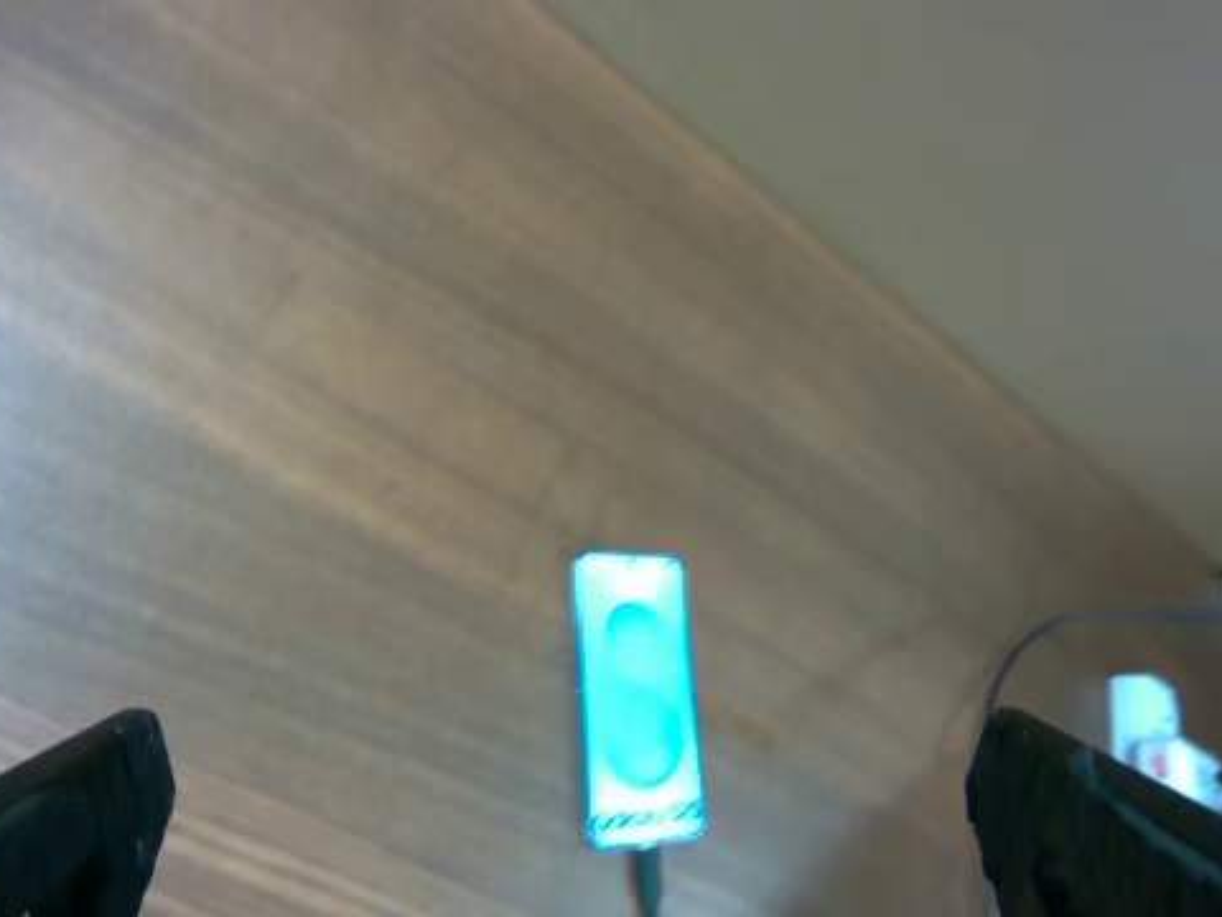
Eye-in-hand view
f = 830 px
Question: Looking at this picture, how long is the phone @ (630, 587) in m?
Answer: 0.145

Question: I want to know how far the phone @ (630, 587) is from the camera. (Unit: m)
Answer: 0.438

